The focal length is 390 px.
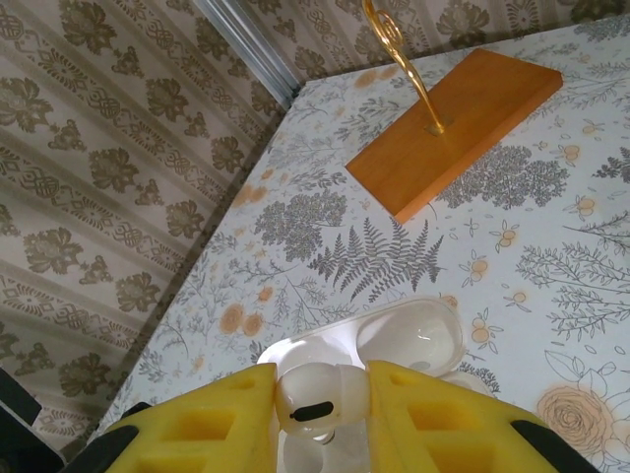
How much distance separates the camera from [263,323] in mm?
445

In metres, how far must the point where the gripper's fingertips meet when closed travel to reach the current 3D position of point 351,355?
0.013

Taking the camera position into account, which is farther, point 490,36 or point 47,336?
point 47,336

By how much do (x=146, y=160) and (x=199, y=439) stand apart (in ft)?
1.994

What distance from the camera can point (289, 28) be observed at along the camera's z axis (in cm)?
63.9

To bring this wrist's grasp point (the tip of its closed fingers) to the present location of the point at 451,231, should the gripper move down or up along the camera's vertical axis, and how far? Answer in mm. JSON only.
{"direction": "up", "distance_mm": 40}

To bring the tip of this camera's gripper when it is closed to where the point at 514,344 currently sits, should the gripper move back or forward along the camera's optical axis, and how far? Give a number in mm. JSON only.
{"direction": "forward", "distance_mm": 191}

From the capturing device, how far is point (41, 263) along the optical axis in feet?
1.715

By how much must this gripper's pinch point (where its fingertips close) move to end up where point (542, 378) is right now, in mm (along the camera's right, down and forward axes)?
(154, 63, 169)

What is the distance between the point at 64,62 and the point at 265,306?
1.397 ft

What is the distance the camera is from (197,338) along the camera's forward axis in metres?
0.499

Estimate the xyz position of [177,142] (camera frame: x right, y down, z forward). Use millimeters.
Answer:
(-232, -155, 635)

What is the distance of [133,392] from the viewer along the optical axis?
51.7 centimetres

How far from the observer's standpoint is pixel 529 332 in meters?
0.283

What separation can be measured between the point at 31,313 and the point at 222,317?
10.81 inches

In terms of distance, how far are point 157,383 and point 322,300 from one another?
26.0cm

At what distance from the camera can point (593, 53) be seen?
0.379m

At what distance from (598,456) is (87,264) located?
61.6 cm

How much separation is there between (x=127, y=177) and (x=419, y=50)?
18.82 inches

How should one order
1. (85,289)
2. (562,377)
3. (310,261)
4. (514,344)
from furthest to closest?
(85,289) > (310,261) > (514,344) > (562,377)

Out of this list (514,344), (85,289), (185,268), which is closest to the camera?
(514,344)

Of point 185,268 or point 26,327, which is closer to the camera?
point 26,327

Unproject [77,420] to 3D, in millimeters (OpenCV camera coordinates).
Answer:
(-366, 279, 577)

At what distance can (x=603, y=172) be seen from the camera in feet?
1.023

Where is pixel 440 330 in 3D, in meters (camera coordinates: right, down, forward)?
(0.033, 0.026, 0.104)

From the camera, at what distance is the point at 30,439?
103mm

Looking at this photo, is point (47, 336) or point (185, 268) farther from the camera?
point (185, 268)
